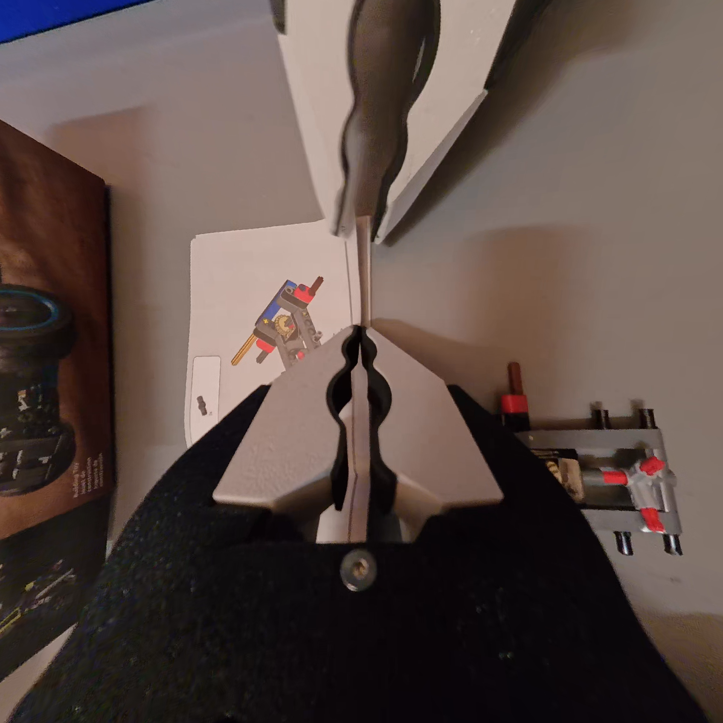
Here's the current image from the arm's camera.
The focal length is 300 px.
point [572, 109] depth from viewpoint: 5.6 inches
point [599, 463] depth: 5.5 inches
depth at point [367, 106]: 6.3 inches
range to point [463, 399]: 3.6 inches
